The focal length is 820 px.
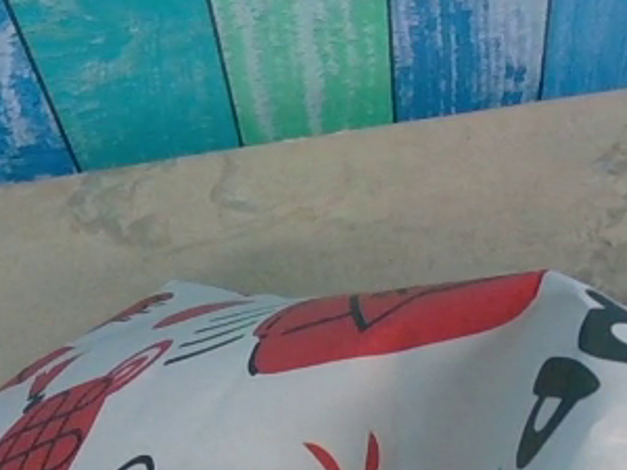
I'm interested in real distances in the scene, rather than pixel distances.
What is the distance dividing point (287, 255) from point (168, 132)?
12.1cm

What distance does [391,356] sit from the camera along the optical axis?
0.152 metres

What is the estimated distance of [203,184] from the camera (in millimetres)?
477

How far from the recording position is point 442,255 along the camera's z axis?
1.389 feet

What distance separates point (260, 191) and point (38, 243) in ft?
0.386

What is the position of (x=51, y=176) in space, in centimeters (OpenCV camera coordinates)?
(-15.0, -3.2, 51.6)

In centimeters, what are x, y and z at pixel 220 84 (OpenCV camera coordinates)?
(-5.0, -8.3, 48.8)

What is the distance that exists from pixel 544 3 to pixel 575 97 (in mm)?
61

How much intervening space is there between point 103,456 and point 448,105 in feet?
1.284

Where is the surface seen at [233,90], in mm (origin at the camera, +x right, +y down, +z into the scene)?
(-44, -81, 492)

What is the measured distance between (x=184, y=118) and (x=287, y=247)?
0.112 meters

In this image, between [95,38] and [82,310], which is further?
[95,38]

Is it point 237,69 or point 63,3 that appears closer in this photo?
point 63,3

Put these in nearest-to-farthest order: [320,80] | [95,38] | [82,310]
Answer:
[82,310] → [95,38] → [320,80]

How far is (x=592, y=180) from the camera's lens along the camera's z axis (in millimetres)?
449

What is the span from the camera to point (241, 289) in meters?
0.422

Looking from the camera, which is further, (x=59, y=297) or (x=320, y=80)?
(x=320, y=80)

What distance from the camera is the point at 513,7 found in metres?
0.476

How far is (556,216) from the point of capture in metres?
0.433

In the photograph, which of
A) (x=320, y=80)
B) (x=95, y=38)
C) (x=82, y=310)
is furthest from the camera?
(x=320, y=80)

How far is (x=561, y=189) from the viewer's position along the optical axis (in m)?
0.447

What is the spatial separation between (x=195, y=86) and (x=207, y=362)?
33.3 centimetres

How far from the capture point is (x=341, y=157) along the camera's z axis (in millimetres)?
482
